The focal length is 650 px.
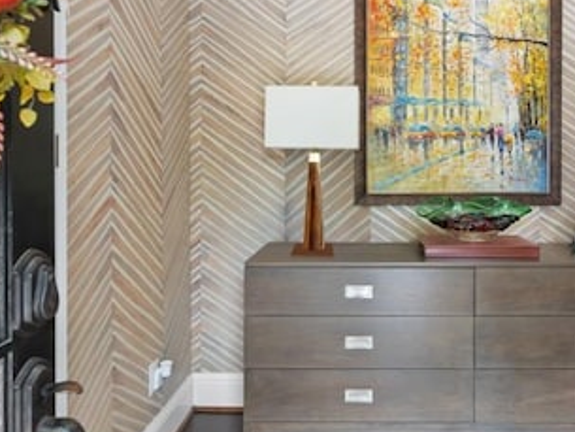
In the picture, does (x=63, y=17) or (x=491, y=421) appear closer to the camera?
(x=63, y=17)

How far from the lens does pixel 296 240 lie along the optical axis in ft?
10.1

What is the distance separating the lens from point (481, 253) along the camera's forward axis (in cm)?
241

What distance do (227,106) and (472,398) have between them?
1675mm

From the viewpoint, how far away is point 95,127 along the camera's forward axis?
6.69ft

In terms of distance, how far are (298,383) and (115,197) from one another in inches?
37.0

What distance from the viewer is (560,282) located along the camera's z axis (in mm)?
2332

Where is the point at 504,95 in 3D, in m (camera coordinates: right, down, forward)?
(1.01, -0.56, 2.90)

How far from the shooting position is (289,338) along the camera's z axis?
2.46 metres

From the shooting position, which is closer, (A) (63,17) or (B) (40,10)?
(B) (40,10)

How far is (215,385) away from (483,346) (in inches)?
54.0

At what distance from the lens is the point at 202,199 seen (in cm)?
314

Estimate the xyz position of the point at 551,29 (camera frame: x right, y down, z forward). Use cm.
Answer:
(123, -87, 285)

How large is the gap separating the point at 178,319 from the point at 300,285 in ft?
2.43

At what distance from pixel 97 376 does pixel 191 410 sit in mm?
1113

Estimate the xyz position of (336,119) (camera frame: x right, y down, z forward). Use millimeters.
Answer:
(196, -379, 2524)

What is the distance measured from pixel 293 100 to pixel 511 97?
1083mm

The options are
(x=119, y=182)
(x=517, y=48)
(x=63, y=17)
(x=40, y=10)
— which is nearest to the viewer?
(x=40, y=10)

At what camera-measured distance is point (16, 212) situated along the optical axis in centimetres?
81

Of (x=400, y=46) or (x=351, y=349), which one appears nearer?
(x=351, y=349)

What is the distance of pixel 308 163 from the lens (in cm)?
275

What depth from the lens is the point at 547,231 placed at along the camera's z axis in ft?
9.74

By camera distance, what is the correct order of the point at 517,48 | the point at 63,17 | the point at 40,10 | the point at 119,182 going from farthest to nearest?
the point at 517,48 > the point at 119,182 > the point at 63,17 > the point at 40,10
